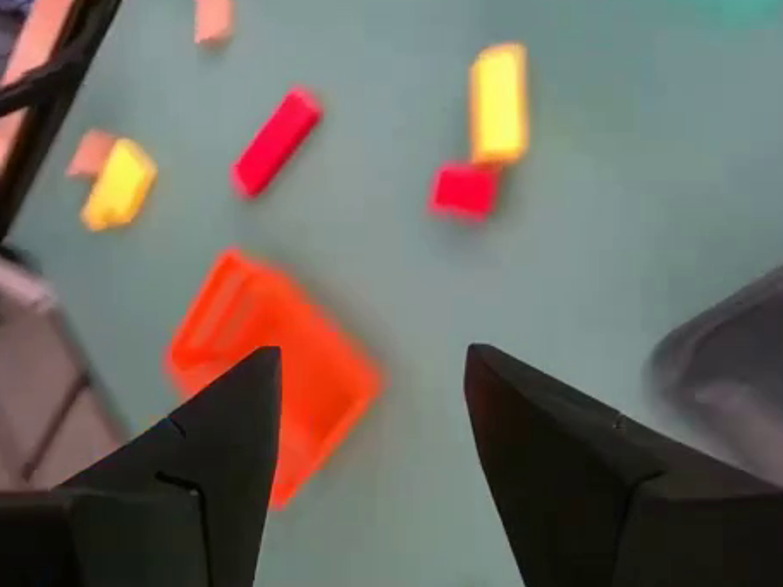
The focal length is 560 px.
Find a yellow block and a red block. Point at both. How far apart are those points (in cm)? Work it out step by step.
Yellow block: pixel (499, 85), depth: about 32.7 cm
Red block: pixel (296, 114), depth: about 42.9 cm
Offset across the image: about 12.6 cm
Depth offset = 42.9 - 32.7 = 10.2 cm
Distance = sqrt(offset across the image^2 + depth offset^2) = sqrt(12.6^2 + 10.2^2) = 16.2 cm
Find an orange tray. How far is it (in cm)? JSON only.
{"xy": [252, 310], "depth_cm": 45.6}
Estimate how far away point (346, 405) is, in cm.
40.6
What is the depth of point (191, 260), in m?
0.511
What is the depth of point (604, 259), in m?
0.315
